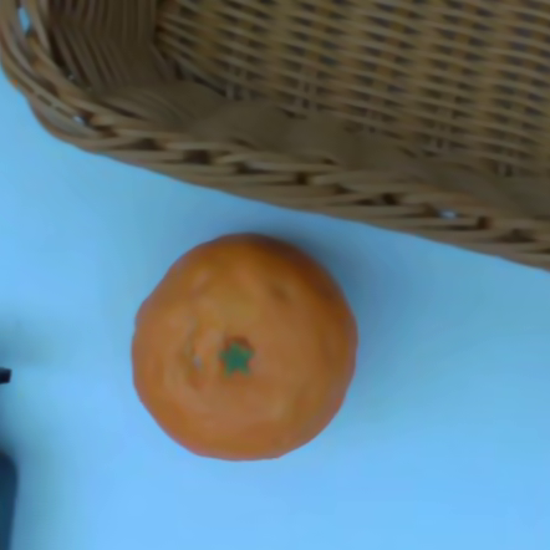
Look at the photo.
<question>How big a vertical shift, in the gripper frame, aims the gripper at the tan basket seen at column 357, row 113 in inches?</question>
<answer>Estimate: 1.4 inches up.</answer>
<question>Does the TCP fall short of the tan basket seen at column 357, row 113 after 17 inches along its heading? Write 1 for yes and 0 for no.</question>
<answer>0</answer>
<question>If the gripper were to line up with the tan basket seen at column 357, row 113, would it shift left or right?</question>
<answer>From what I can see, right.</answer>
